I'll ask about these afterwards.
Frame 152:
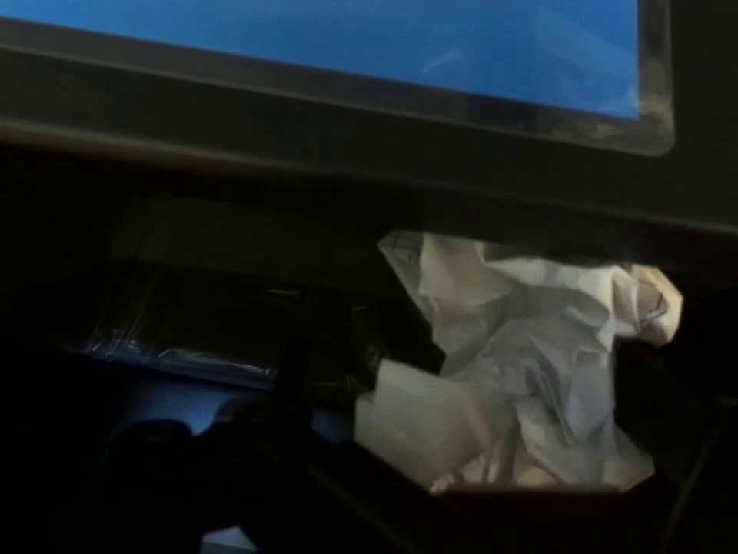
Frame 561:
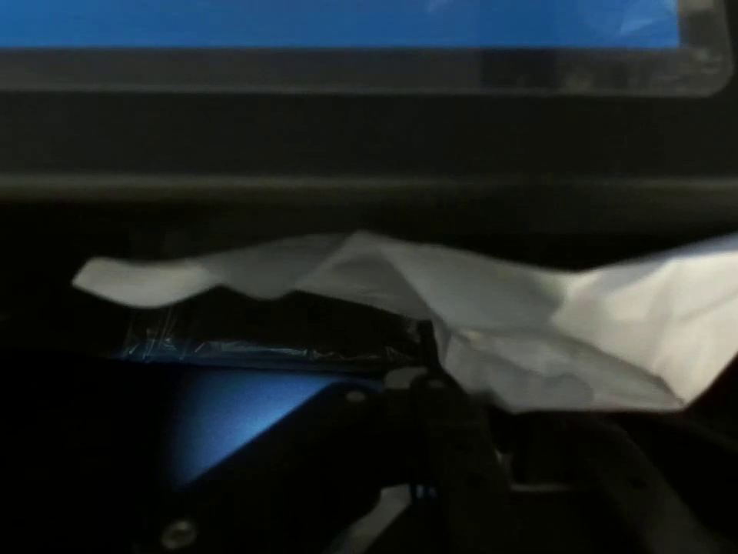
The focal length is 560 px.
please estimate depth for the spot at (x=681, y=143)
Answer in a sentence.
That's 81 millimetres.
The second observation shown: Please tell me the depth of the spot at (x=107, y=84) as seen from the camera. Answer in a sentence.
Its depth is about 88 millimetres.
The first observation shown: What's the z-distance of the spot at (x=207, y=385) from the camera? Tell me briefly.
Estimated at 511 millimetres.
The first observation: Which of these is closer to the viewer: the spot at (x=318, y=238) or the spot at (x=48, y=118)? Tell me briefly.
the spot at (x=48, y=118)
